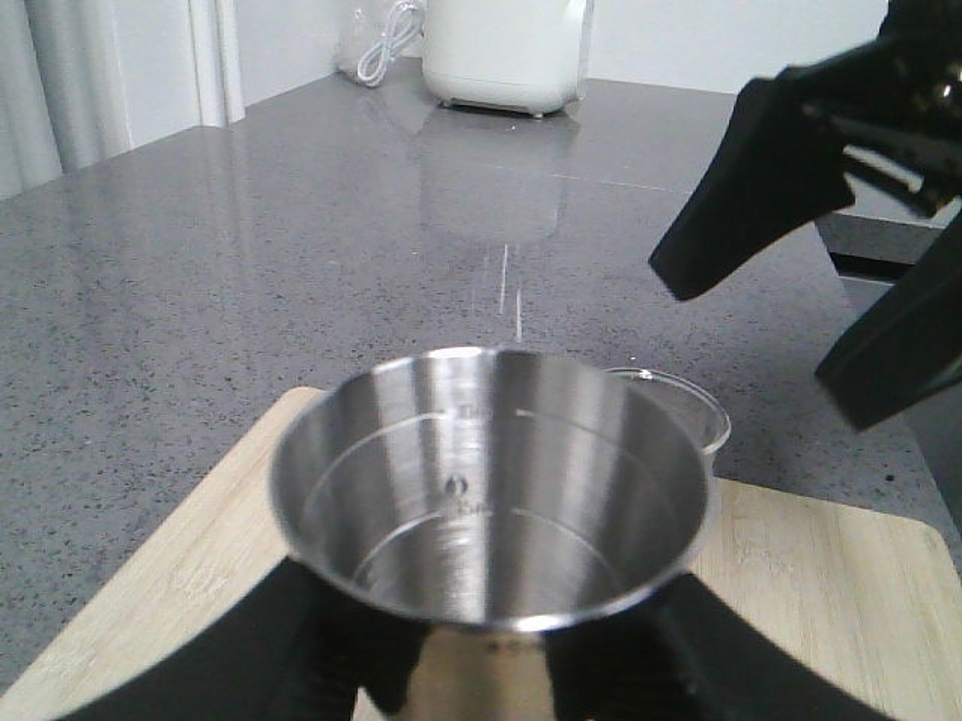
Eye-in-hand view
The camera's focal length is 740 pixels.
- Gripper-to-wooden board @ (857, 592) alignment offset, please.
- 133 millimeters right; 105 millimeters down
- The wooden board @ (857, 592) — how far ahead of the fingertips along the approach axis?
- about 113 millimeters
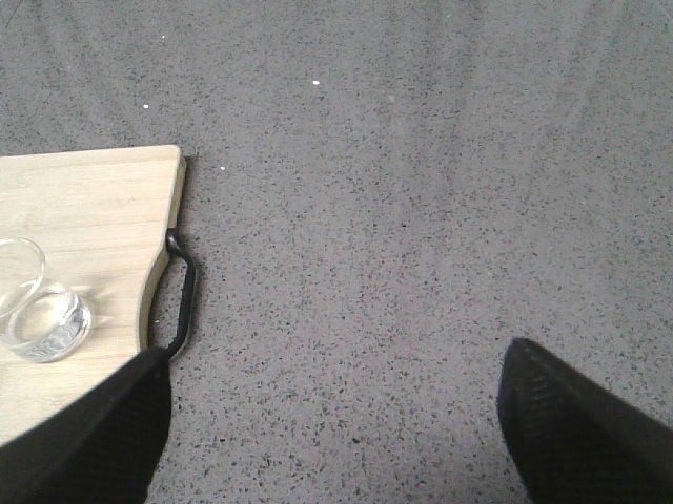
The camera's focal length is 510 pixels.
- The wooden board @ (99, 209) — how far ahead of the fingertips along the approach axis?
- about 256 millimeters
